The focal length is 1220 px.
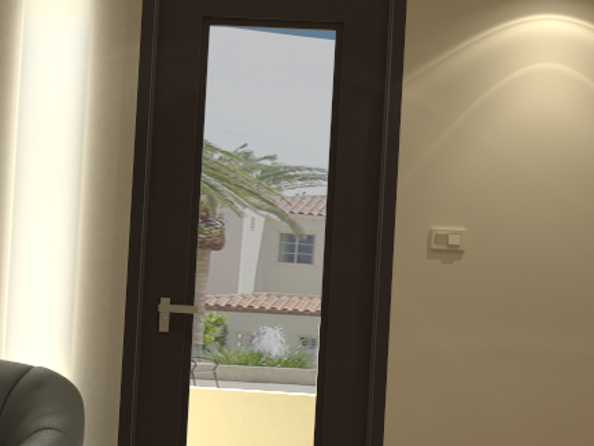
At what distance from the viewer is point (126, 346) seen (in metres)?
4.62

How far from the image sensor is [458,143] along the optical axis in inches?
184

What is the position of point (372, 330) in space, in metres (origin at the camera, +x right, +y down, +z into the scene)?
(0.28, 0.41, 4.63)

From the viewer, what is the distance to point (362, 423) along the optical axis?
15.2 feet

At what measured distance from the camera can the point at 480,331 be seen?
4638 millimetres

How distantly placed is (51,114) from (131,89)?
0.32m

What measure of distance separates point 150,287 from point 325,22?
1.22m

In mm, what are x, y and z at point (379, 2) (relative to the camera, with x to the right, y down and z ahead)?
(312, -843, 4740)

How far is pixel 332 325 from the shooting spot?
4.65 m

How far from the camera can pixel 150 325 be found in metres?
4.64

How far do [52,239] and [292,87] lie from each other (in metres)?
1.10

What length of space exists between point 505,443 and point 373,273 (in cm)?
81

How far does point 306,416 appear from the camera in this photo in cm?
466

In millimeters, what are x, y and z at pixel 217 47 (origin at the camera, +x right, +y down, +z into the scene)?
(-311, -680, 4753)

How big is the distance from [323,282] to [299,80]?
2.58 ft

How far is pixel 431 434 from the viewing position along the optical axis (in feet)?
15.1

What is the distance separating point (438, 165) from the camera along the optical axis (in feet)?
15.3

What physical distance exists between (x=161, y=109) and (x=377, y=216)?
3.05ft
